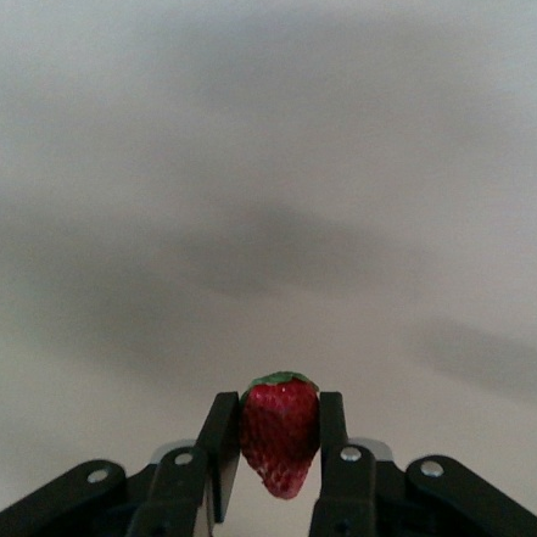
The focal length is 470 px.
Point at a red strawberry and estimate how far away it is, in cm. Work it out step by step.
Location: (280, 421)
Edge pixels: (279, 373), (279, 497)
Size in pixels = 497 - 373 = 124 px
Physical size: about 3.9 cm
Distance from the camera = focal length * physical size / size in pixels = 470 * 3.9 / 124 = 14.8 cm
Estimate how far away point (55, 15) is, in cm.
23.8
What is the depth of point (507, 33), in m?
0.18
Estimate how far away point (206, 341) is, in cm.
28.9
